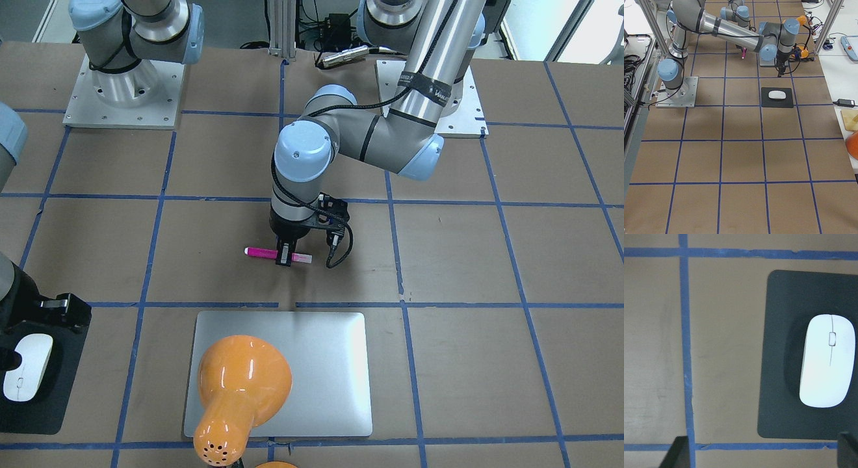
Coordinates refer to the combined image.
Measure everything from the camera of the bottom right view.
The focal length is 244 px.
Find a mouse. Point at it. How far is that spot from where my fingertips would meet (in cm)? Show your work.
Where the fingertips would meet: at (761, 439), depth ~ 16.0 cm
Mouse: at (828, 360), depth ~ 27.5 cm
Forward = object depth - fingertip depth = 27.5 - 16.0 = 11.5 cm
Right of the fingertips ~ 8.3 cm
Down from the fingertips ~ -4.7 cm
Straight-line distance = sqrt(forward**2 + right**2 + down**2) = sqrt(11.5**2 + 8.3**2 + (-4.7)**2) = 14.9 cm
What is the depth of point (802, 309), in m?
0.29
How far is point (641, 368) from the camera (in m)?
0.29
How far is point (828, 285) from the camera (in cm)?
28.1
